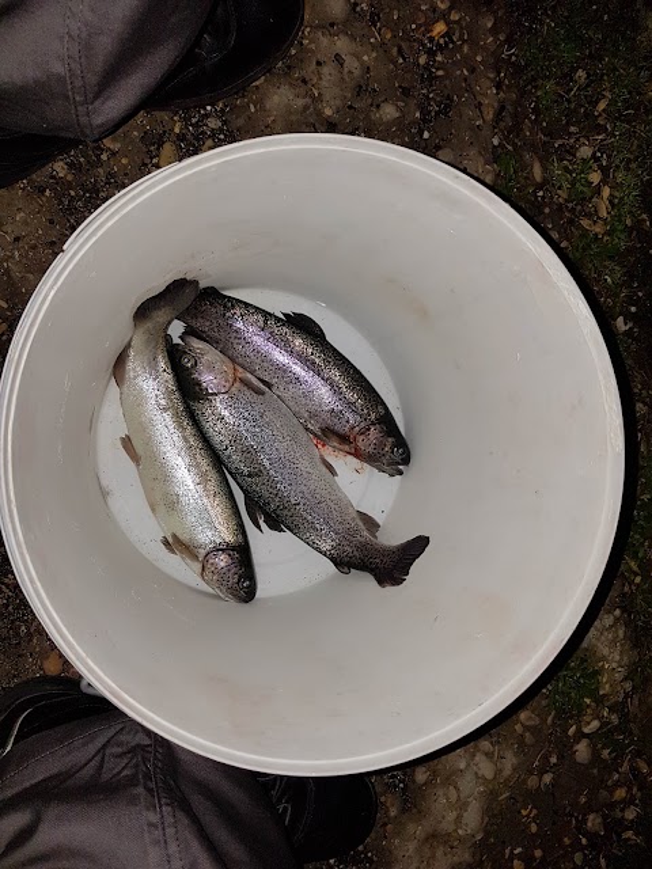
Determine whether the silver trout at (x=178, y=454) is wider than 0.03 meters. (Y/N)
Answer: Y
Need to know how long the silver trout at (x=178, y=454) is before moving on. [metres] No need to be exact. Digits only.
Answer: 0.27
What's the depth to the silver trout at (x=178, y=454), in metres? No need to be exact. Digits only.
Answer: 1.02
